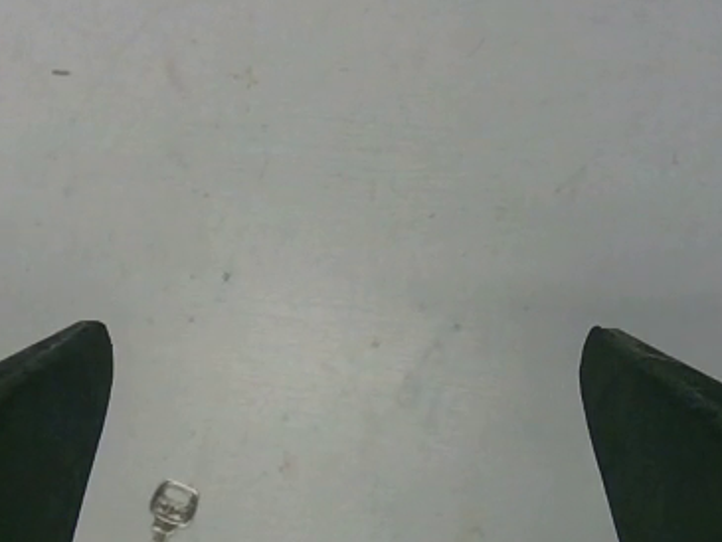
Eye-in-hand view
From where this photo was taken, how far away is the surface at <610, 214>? 42.6 cm
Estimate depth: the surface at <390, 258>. 43.5 cm
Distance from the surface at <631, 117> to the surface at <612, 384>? 34.5 cm
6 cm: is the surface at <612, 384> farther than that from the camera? yes
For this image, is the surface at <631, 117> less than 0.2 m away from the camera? no
